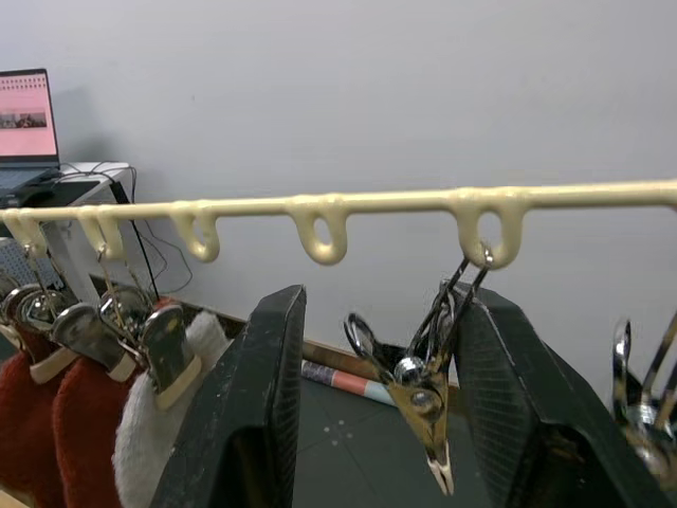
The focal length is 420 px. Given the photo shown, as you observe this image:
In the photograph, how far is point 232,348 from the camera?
0.075 meters

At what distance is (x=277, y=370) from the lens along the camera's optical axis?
68mm

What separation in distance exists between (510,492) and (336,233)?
0.062 meters

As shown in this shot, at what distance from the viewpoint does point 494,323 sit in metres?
0.077

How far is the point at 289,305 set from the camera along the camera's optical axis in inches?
3.36

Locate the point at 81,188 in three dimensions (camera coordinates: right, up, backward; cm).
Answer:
(-55.6, 13.5, -88.6)

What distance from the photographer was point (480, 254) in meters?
0.097

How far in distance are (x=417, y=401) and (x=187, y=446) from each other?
2.43 inches

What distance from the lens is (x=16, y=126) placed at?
3.244ft

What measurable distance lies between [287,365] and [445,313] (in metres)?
0.042

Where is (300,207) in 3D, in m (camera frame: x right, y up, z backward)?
(-0.009, 0.010, -0.098)

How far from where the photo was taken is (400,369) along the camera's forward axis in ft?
0.343

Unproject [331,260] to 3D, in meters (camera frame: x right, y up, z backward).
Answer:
(-0.002, -0.002, -0.107)

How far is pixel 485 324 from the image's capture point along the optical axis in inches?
3.16

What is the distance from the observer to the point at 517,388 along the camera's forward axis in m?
0.065
